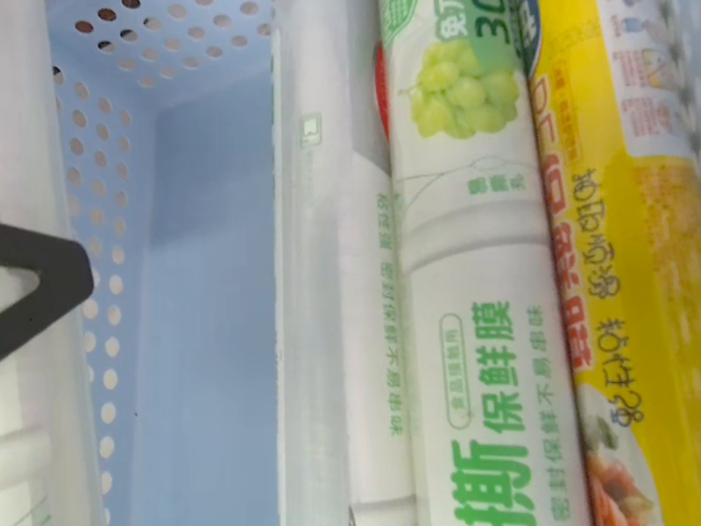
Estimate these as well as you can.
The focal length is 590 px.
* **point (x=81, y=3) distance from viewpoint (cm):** 25
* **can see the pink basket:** No.
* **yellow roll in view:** Yes.
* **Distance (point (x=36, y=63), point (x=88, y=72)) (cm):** 12
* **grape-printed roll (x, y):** (x=470, y=307)
